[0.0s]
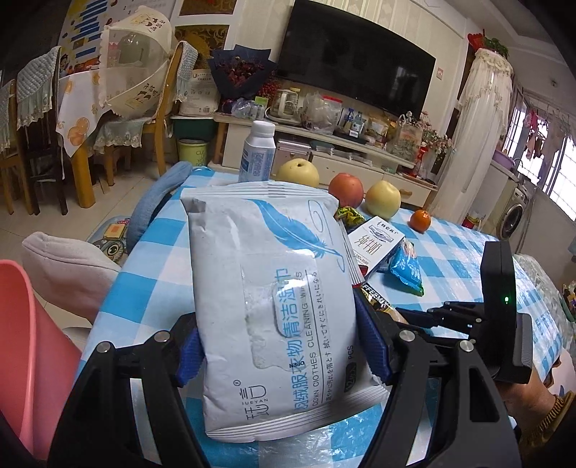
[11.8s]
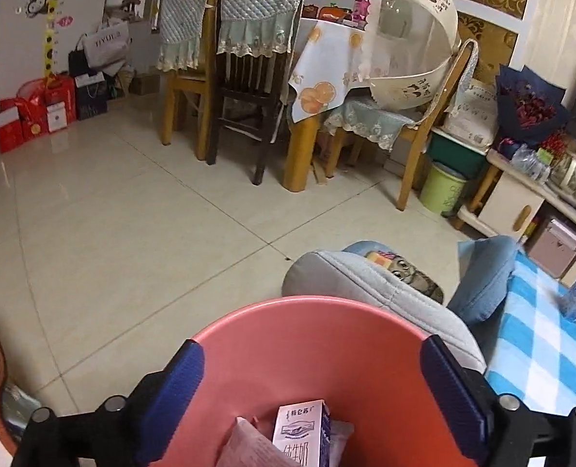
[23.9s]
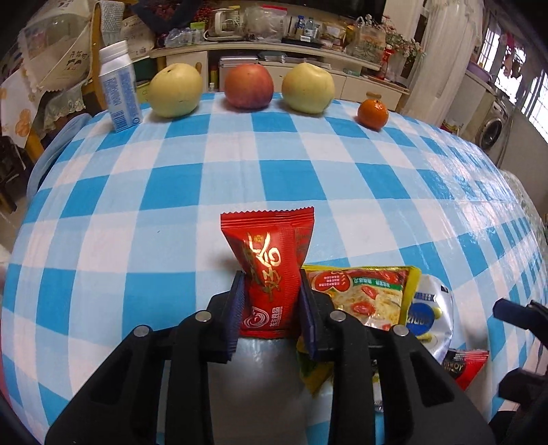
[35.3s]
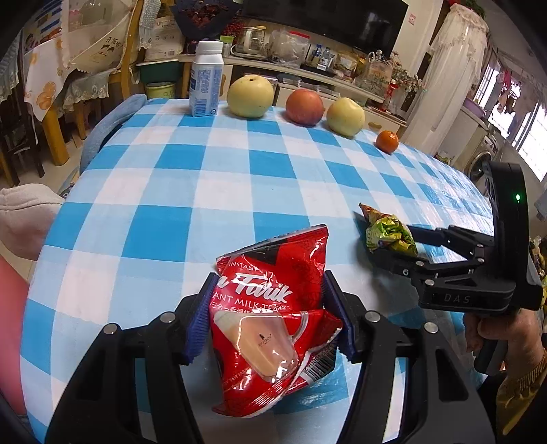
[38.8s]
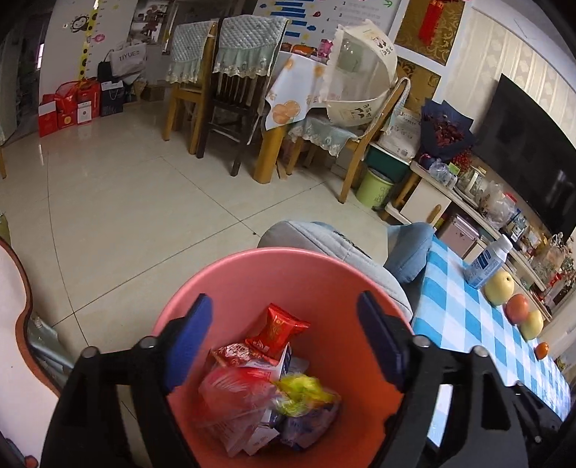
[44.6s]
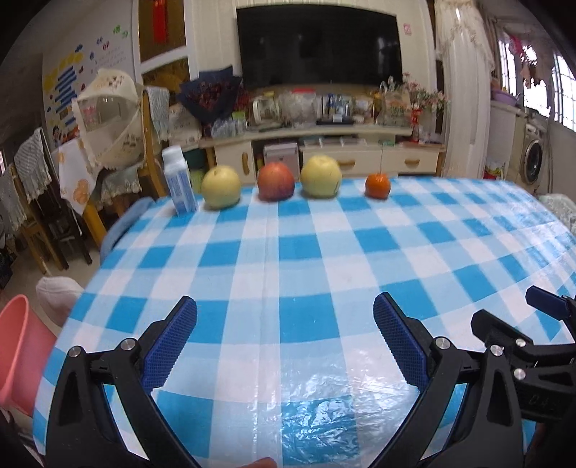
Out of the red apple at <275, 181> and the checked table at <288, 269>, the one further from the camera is the red apple.
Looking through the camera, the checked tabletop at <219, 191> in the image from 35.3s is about 7.9 in away.
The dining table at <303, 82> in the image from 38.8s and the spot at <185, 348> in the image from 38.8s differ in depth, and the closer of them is the spot at <185, 348> in the image from 38.8s.
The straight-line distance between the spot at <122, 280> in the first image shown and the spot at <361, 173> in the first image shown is 58.9 in.
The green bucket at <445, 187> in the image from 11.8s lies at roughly 53.1 in from the camera.
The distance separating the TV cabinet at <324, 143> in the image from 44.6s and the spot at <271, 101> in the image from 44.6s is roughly 18.7 in.
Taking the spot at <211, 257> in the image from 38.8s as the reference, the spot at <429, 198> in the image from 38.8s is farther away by 15.1 in.
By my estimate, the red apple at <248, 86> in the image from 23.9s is 9.1 in from the camera.
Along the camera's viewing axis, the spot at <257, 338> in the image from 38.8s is 10.0 in out.
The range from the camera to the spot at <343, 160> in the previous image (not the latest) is 69.8 in.
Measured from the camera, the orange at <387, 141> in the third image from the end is 14.7 in away.
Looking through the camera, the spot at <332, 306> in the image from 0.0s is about 3.7 in away.
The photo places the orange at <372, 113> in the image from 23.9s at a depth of 10.4 in.
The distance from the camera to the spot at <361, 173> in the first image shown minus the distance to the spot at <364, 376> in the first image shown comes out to 52.3 in.
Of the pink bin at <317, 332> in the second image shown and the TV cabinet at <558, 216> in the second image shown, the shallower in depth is the pink bin.
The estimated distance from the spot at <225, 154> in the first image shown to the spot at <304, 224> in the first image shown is 53.0 in.
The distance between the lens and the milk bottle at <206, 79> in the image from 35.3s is 10.3 in.
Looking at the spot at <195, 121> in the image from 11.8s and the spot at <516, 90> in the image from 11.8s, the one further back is the spot at <195, 121> in the image from 11.8s.
